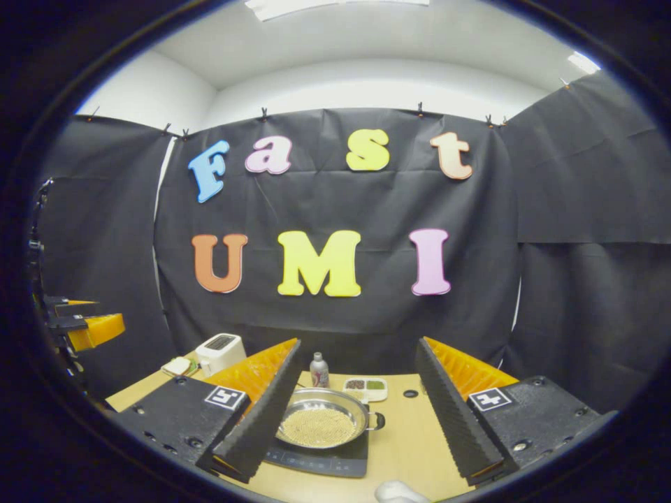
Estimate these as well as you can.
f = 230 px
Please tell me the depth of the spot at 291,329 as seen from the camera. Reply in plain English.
The spot at 291,329 is at a depth of 31.5 in.
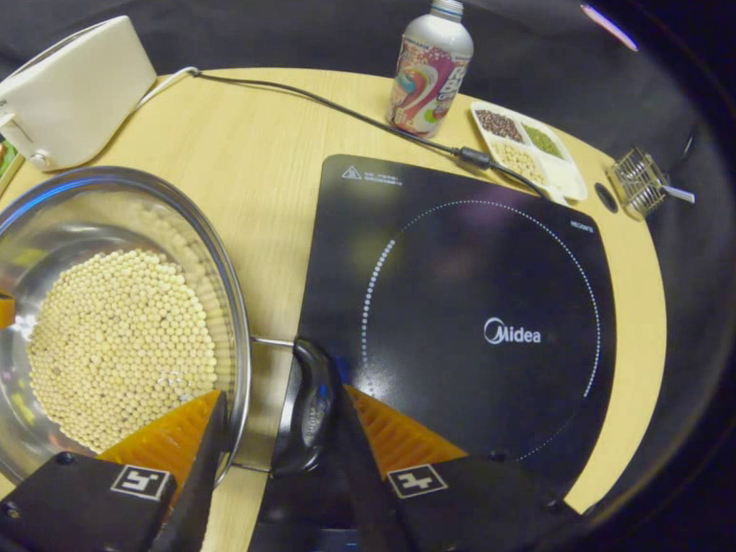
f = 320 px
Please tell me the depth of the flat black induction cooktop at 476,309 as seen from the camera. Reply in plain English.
The flat black induction cooktop at 476,309 is at a depth of 8.7 in.
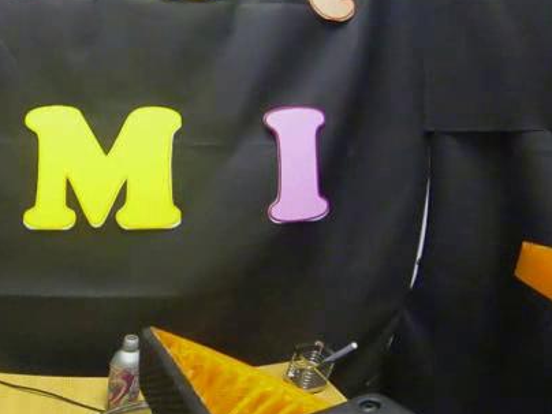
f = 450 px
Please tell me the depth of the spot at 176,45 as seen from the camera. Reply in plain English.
The spot at 176,45 is at a depth of 34.0 in.
